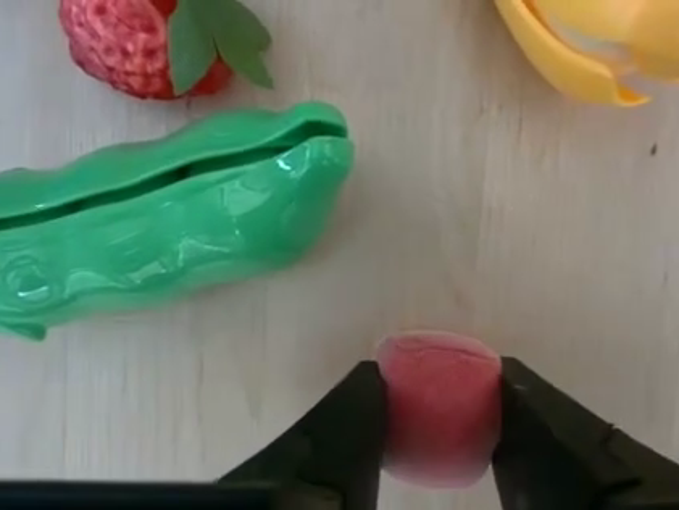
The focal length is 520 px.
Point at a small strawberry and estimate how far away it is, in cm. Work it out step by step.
Location: (163, 47)
Endpoints: (70, 50), (266, 50)
Size in the image = 266 - 70 = 196 px
True size ~ 3.6 cm
Depth = focal length * true size / size in the image = 520 * 3.6 / 196 = 9.6 cm
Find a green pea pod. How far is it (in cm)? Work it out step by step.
Location: (173, 215)
Endpoints: (91, 154), (137, 307)
Size in the image = sqrt((137 - 91)**2 + (307 - 154)**2) = 160 px
True size ~ 2.8 cm
Depth = focal length * true size / size in the image = 520 * 2.8 / 160 = 9.1 cm
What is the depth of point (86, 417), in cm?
11.3
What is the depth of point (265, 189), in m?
0.08
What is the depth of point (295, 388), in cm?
11.2
